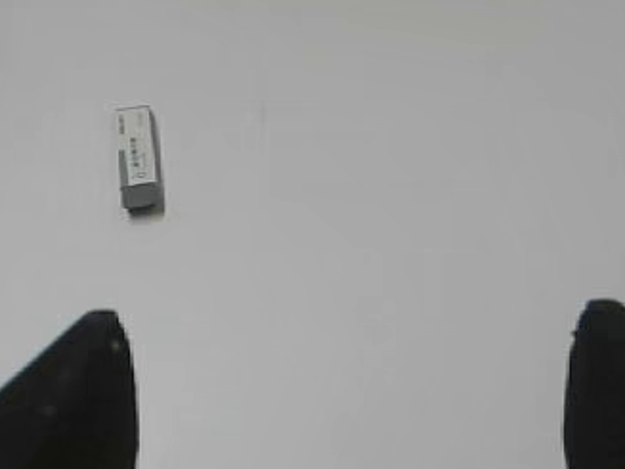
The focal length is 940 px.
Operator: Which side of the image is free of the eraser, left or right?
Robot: right
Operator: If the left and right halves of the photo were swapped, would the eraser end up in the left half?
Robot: no
